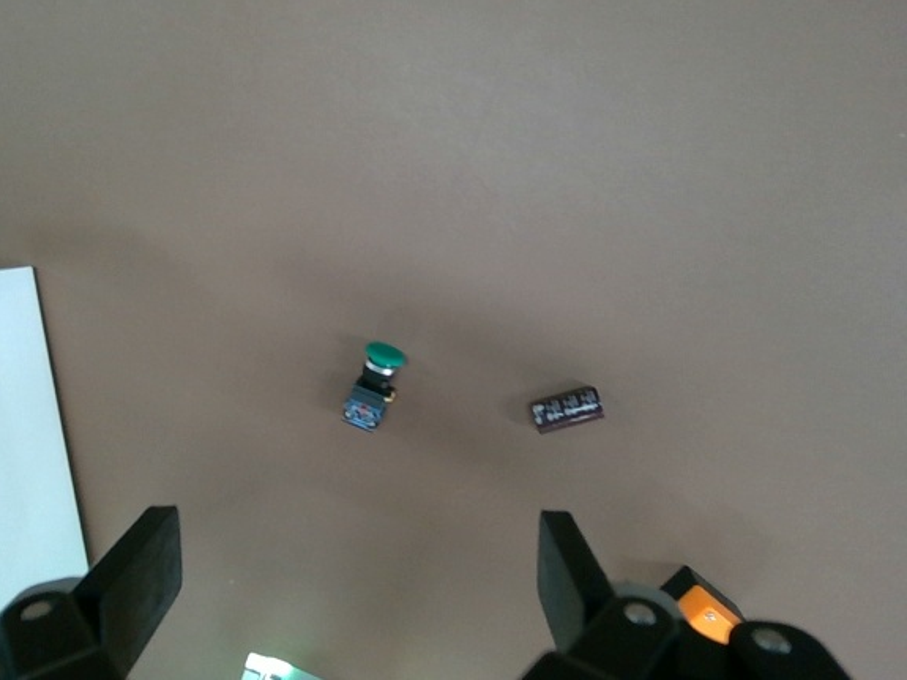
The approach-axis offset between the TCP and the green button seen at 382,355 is 39.8 cm.
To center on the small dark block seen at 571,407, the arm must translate right.
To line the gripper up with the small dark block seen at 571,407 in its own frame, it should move 16.6 cm to the right and 8.1 cm down.
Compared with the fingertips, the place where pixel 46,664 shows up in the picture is lower.
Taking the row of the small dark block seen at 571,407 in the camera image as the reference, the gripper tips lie below it.
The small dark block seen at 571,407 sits 55.9 cm from the camera.
